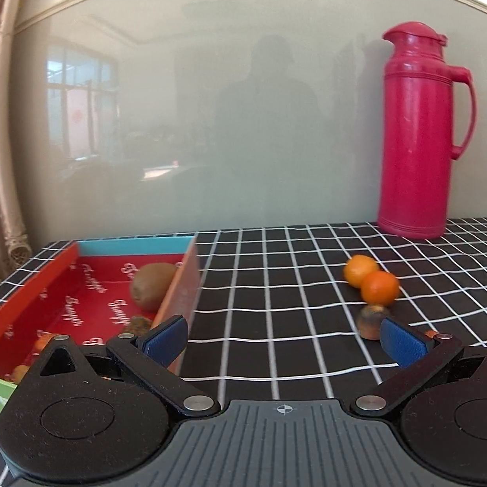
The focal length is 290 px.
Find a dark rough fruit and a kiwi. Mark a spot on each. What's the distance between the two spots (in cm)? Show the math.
Dark rough fruit: pixel (371, 315), depth ≈ 23.7 cm
Kiwi: pixel (150, 283), depth ≈ 25.7 cm
Gap across the image ≈ 20.2 cm
Depth gap = 25.7 - 23.7 = 2.0 cm
Total distance = sqrt(gap across the image^2 + depth gap^2) = sqrt(20.2^2 + 2.0^2) = 20.3 cm
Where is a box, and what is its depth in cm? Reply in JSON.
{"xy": [74, 288], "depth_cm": 28.7}
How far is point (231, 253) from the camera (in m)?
0.42
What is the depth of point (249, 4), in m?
0.39
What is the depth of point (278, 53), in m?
0.44
